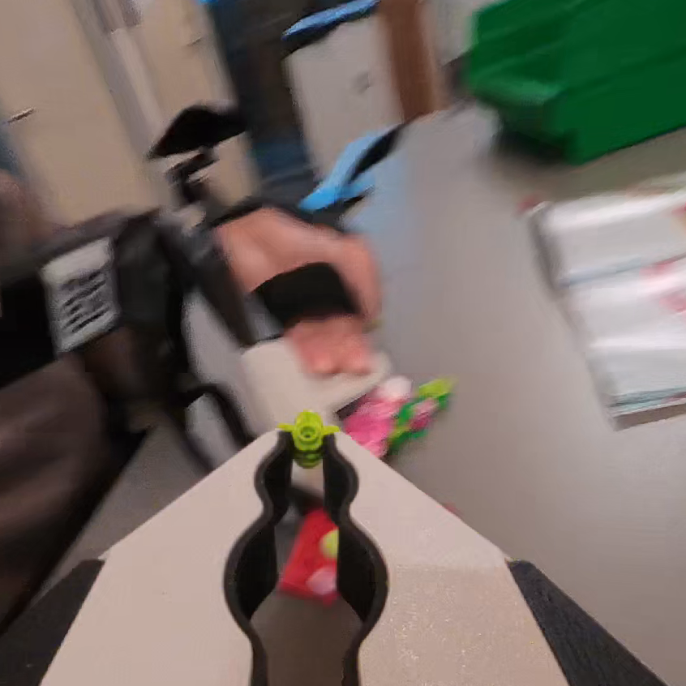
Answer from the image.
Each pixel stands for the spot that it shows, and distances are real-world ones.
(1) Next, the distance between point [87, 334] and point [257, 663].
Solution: 23.6 cm
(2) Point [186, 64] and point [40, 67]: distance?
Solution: 124.7 cm
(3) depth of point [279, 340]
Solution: 21.4 cm
